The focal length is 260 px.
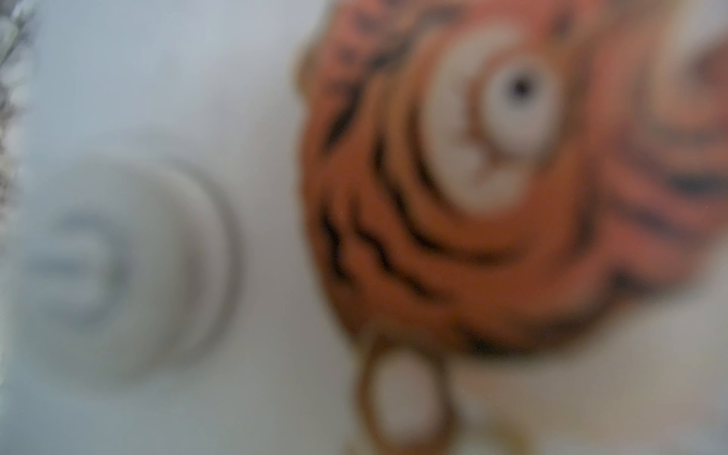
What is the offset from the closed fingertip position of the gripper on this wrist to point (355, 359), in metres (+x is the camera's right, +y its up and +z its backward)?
(-0.005, -0.002, -0.012)

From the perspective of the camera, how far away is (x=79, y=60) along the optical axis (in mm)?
125

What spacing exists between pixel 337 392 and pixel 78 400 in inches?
5.37

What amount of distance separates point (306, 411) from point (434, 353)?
54 millimetres

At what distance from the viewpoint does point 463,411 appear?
0.324 ft

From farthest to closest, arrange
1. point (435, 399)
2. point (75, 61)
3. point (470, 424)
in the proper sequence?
point (75, 61) > point (470, 424) > point (435, 399)

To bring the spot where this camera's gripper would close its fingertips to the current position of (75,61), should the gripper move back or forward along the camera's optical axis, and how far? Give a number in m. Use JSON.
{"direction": "forward", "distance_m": 0.030}

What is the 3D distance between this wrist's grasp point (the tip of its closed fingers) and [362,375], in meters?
0.013

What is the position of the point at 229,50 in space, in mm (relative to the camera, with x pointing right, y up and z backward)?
(-60, 72, -111)

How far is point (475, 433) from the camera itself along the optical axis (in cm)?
9.8

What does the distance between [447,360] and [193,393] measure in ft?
0.387

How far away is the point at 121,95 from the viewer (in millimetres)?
121

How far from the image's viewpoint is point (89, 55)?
124 millimetres

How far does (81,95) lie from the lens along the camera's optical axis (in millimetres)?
125

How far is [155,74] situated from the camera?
0.385 ft

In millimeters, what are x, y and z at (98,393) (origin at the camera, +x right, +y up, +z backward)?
(-134, -78, -127)

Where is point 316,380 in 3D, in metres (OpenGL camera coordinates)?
(-0.015, -0.043, -0.077)

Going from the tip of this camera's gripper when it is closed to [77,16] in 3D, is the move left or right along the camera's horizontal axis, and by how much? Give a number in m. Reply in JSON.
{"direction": "left", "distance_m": 0.144}

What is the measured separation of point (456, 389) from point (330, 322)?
56 millimetres

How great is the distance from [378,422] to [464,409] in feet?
0.114

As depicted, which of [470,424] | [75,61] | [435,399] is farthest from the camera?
[75,61]

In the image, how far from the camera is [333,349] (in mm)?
109

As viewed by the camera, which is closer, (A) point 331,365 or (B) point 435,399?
(B) point 435,399

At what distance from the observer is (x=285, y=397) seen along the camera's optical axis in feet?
0.368

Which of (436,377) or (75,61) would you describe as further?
(75,61)
